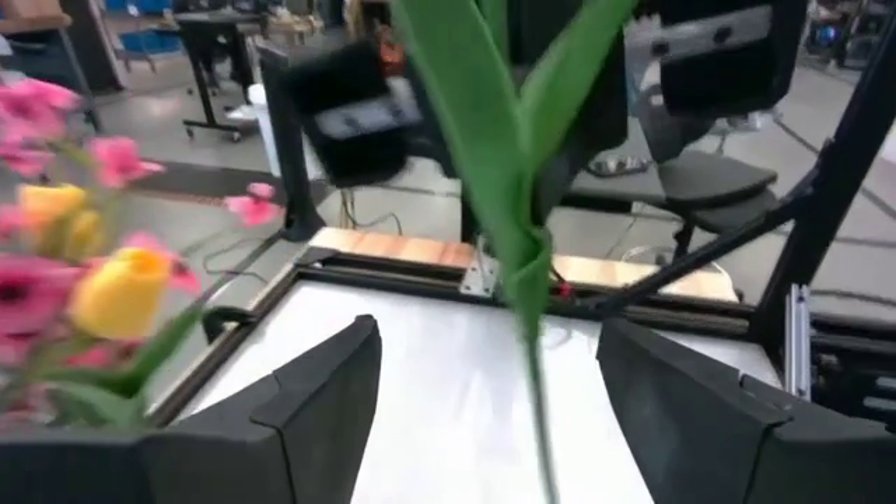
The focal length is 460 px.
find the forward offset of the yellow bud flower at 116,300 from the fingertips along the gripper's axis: 8.2 cm in the pointing direction.
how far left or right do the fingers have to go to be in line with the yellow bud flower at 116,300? Close to 15.8 cm to the left.
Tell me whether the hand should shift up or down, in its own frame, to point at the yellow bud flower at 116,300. The gripper should go down.
